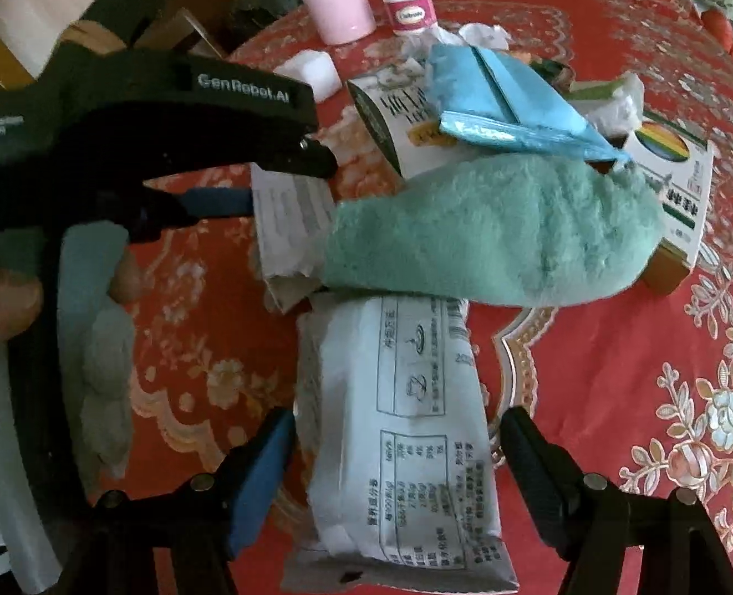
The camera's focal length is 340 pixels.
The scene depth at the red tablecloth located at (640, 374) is 10.0 centimeters.
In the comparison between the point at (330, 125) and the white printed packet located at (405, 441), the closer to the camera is the white printed packet located at (405, 441).
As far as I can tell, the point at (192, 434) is 15.6 centimeters from the camera.
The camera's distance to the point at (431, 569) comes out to 7.0 centimeters.
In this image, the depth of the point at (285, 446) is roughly 10.0 centimeters.
